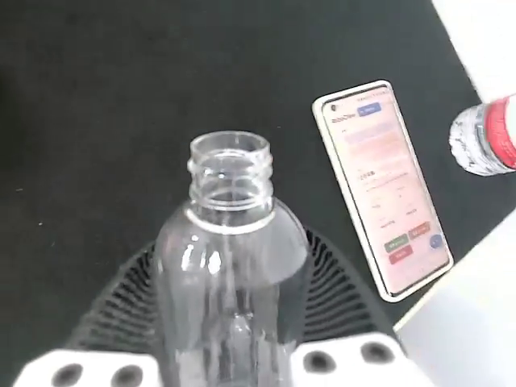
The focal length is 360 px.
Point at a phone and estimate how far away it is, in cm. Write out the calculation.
Position in the image: (384, 185)
Edges: (348, 89), (419, 288)
Size in pixels = √((419 - 348)² + (288 - 89)²) = 211 px
Physical size ≈ 16.5 cm
Distance = focal length · physical size / size in pixels = 360 · 16.5 / 211 = 28.2 cm
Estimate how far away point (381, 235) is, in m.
0.280
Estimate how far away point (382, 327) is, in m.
0.085
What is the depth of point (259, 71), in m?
0.258
